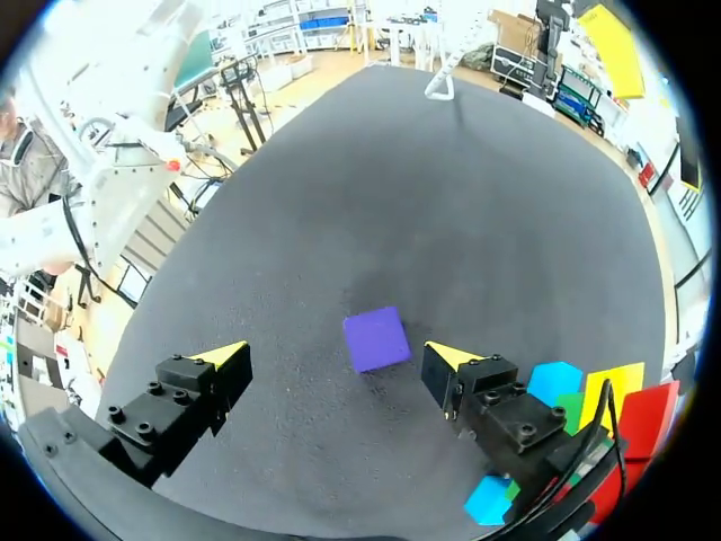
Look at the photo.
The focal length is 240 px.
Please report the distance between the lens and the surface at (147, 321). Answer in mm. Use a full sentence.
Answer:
In this image, the depth of the surface at (147, 321) is roughly 168 millimetres.
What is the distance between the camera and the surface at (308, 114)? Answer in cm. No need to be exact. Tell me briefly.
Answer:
The depth of the surface at (308, 114) is 29 centimetres.
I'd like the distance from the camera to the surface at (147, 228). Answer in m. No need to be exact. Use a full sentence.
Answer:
Along the camera's viewing axis, the surface at (147, 228) is 0.37 metres out.
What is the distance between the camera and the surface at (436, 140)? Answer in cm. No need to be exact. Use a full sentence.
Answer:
The estimated depth of the surface at (436, 140) from the camera is 23 centimetres.
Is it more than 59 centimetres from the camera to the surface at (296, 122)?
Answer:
no
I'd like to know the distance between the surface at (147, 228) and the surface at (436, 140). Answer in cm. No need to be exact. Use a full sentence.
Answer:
The actual distance between the surface at (147, 228) and the surface at (436, 140) is close to 54 centimetres.
